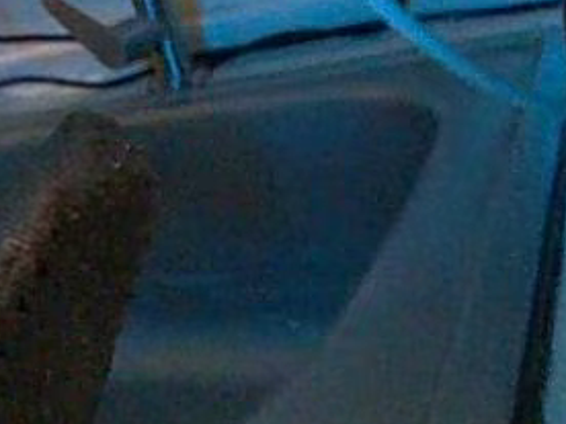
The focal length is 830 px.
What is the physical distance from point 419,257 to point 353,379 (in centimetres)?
5.8

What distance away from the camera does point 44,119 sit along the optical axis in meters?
0.579

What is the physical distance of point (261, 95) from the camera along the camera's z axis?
0.482 m

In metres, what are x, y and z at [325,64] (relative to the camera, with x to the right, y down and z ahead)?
(0.025, -0.088, 0.487)

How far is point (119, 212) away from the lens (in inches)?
3.58

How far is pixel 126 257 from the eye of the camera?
9.3cm

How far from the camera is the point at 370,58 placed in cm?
47.4

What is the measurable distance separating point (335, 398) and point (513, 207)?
0.308 ft

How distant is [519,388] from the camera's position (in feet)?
0.575

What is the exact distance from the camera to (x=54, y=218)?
0.257ft

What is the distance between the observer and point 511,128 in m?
0.317

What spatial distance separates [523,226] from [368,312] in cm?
5.5

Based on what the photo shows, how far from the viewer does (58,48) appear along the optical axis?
0.625 meters

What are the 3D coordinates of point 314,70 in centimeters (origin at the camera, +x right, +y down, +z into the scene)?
(1.9, -8.4, 48.6)

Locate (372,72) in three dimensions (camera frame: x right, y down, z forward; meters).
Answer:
(0.050, -0.078, 0.453)
